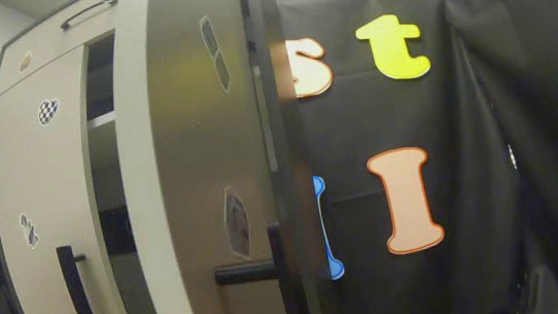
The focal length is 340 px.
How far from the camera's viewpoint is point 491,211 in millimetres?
755

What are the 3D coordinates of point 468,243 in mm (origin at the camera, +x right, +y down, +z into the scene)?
(528, 251, 775)

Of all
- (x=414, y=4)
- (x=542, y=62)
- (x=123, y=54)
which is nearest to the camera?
(x=123, y=54)

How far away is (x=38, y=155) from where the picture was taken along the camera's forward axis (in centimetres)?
41.1

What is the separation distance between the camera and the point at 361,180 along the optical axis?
831 millimetres

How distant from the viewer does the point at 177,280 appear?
10.3 centimetres

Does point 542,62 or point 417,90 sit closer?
point 542,62

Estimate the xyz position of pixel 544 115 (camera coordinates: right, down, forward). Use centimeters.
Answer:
(58.7, -15.0, 57.3)

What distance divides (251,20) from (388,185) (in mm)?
623

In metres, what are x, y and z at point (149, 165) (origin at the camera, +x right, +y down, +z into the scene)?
(-0.045, 0.001, 0.109)

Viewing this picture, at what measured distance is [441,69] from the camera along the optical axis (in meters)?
0.87

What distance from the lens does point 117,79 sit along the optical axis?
116 mm

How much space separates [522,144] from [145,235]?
2.863ft

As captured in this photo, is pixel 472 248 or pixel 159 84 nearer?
pixel 159 84

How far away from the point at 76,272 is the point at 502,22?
105.1 centimetres

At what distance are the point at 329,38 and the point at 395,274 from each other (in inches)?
31.26

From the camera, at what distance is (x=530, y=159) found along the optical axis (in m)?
0.65

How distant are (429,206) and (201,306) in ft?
2.70

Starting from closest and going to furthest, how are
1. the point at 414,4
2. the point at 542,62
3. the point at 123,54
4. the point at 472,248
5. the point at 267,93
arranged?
1. the point at 123,54
2. the point at 267,93
3. the point at 542,62
4. the point at 472,248
5. the point at 414,4

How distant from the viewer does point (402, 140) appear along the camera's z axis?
0.84m

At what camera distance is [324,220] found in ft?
2.68

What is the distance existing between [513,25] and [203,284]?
885 millimetres
